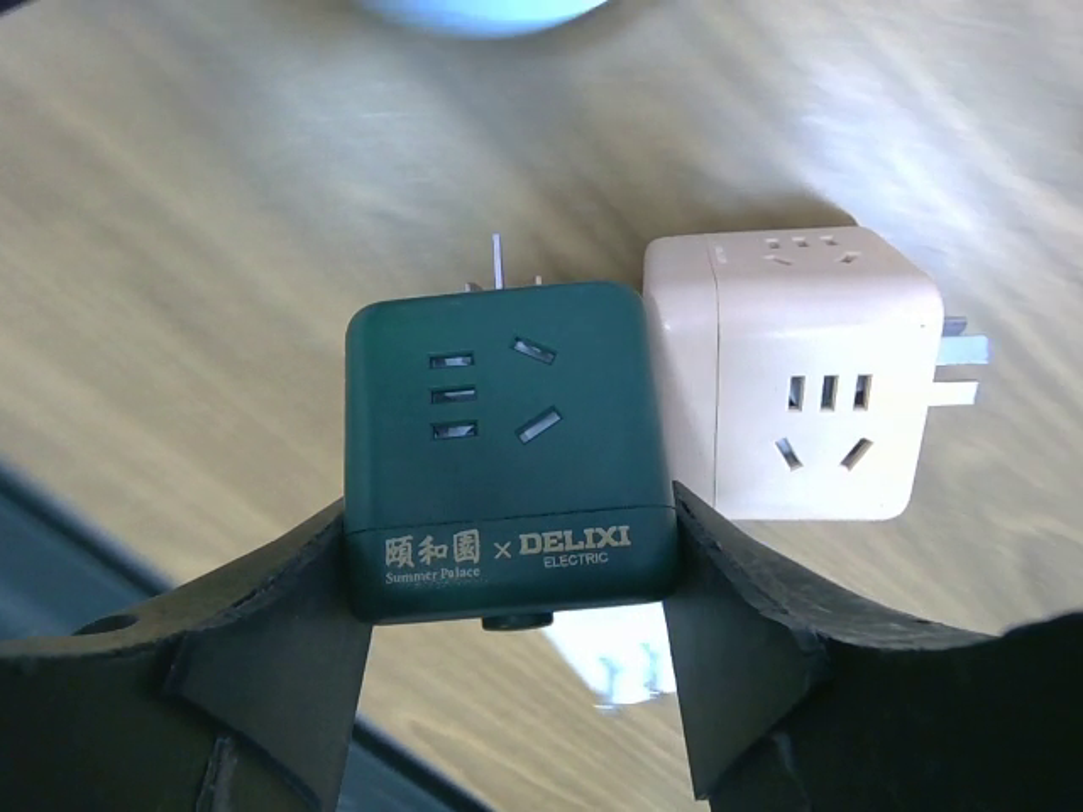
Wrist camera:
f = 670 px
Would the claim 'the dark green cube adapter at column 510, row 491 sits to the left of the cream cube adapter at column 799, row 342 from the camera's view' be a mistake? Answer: no
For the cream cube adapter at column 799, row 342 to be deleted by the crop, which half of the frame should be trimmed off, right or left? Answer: right
